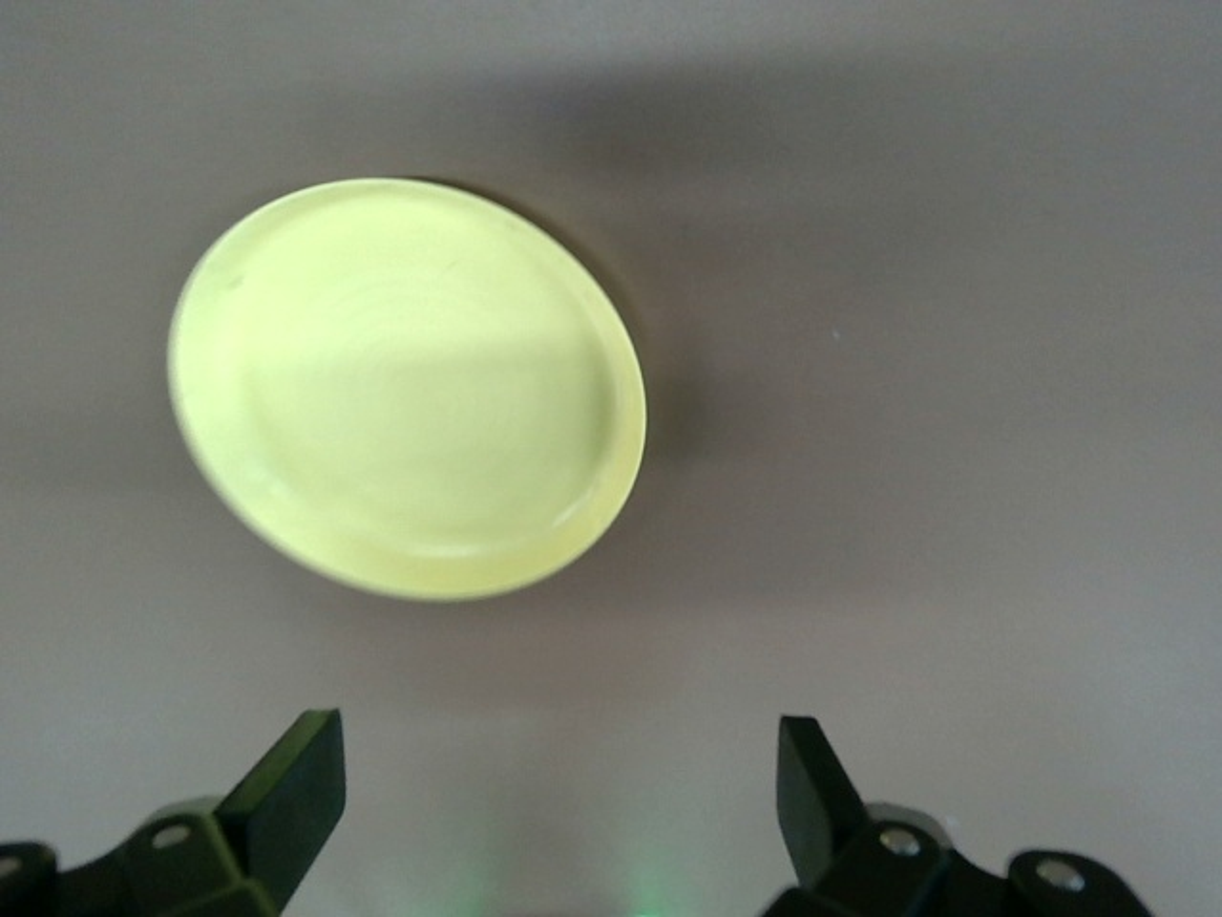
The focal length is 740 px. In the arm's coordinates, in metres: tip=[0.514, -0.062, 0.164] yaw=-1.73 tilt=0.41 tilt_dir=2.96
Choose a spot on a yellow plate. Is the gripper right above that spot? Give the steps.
Yellow plate: pixel (409, 392)
Where the gripper would land: (586, 405)
Error right in the image ≈ -0.073 m
Error up in the image ≈ 0.006 m
Image right, in the arm's axes = (cos(yaw), sin(yaw)) = (cos(-1.73), sin(-1.73)) = (-0.159, -0.987)
Image up, in the arm's axes = (-sin(yaw), cos(yaw)) = (0.987, -0.159)
Move = error right * image right + error up * image up = -0.073 * (-0.159, -0.987) + 0.006 * (0.987, -0.159) = (0.018, 0.071) m
Target = tip + move = (0.514, -0.062) + (0.018, 0.071) = (0.532, 0.009) m
Distance to move = sqrt(0.018^2 + 0.071^2) = 0.073 m
Lined up (within 0.02 m)? 0.073 >= 0.02, so no
